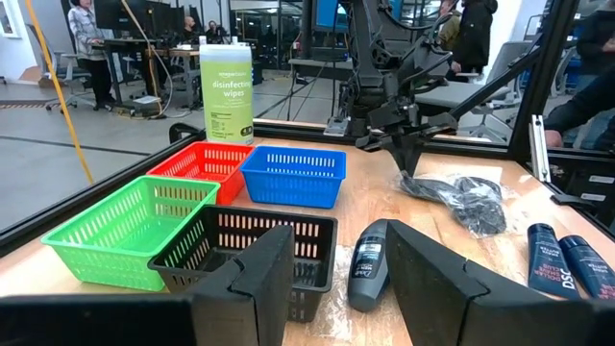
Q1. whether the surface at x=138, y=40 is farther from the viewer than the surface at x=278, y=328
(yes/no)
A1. yes

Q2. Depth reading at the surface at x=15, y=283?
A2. Roughly 311 millimetres from the viewpoint.

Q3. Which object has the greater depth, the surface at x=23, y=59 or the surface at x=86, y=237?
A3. The surface at x=23, y=59 sits farther back.

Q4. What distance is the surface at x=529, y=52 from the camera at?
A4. The surface at x=529, y=52 sits about 638 millimetres away.

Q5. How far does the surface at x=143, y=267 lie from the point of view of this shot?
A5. About 282 millimetres from the camera.

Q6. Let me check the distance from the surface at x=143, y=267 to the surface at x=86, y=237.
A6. About 97 millimetres.

